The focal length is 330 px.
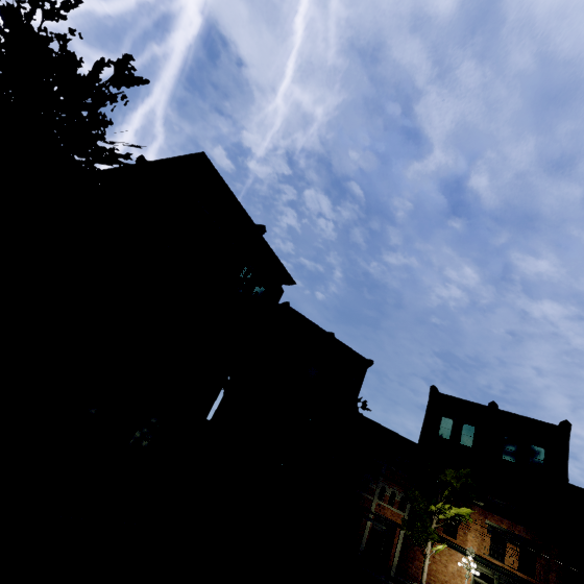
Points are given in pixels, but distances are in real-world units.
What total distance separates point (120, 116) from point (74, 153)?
271 feet

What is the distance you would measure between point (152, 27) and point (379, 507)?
309 feet

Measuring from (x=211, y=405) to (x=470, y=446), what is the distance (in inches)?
920

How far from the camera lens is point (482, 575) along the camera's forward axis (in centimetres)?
2500

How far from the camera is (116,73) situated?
6739 millimetres

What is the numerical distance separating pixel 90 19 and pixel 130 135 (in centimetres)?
2157

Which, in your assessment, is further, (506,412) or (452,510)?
(506,412)

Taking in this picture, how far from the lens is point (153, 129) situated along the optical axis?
258 feet

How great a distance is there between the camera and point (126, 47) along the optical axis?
69.8m

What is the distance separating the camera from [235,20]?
7713 centimetres

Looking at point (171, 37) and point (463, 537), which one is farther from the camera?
point (171, 37)

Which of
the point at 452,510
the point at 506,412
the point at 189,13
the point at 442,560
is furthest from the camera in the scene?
the point at 189,13

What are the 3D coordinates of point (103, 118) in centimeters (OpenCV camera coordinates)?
(-557, -516, 971)

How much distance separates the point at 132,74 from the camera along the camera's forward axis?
24.0 feet

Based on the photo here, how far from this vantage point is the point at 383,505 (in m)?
28.0

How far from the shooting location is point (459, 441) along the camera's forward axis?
98.7 feet

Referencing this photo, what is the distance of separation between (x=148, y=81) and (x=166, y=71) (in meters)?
85.8

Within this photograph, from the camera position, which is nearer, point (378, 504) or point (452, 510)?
point (452, 510)

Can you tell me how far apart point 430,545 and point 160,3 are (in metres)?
99.7

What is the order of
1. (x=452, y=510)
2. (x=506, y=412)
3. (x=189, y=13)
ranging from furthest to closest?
(x=189, y=13)
(x=506, y=412)
(x=452, y=510)

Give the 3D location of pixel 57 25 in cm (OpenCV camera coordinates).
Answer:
(-4517, -5154, 6265)

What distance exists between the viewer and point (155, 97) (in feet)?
251

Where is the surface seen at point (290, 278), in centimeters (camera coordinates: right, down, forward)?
(-12, -104, 2485)
